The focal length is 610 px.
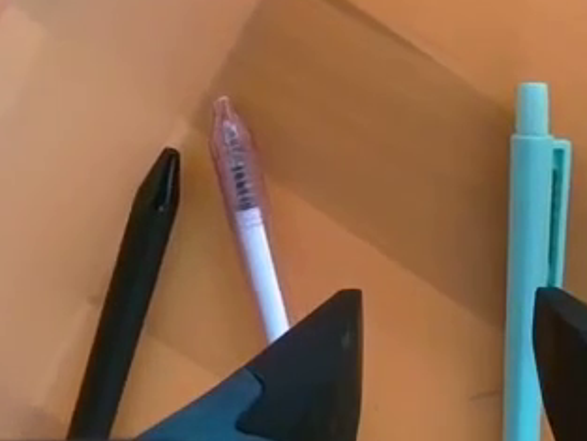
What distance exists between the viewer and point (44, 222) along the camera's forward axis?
0.532ft

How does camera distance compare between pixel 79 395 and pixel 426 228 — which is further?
pixel 79 395

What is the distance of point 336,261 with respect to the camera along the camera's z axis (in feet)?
0.49

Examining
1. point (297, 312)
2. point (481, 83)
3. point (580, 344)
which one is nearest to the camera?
point (580, 344)

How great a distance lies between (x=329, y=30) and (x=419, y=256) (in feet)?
0.18

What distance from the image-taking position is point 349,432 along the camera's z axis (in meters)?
0.09

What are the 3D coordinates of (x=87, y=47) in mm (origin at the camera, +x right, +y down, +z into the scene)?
(-47, -40, 150)

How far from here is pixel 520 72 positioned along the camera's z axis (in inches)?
5.10

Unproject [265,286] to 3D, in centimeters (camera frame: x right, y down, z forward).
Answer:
(-0.6, 1.6, 14.9)

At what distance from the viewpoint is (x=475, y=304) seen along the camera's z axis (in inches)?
5.65

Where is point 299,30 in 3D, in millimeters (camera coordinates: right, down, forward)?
(2, -43, 138)

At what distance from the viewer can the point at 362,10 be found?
0.440 ft

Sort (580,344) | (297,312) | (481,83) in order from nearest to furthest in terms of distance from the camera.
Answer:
(580,344), (481,83), (297,312)

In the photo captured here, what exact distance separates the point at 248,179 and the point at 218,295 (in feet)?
0.11

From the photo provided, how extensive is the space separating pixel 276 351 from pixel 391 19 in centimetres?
8.5

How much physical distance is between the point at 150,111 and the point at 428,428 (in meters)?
0.10

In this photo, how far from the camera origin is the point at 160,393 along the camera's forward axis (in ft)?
0.54

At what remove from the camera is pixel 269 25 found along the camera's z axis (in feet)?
0.46

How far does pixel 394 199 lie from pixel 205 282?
52 mm

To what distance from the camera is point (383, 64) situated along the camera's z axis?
0.14 meters

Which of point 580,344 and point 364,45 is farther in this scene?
point 364,45

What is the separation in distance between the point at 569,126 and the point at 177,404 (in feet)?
0.40
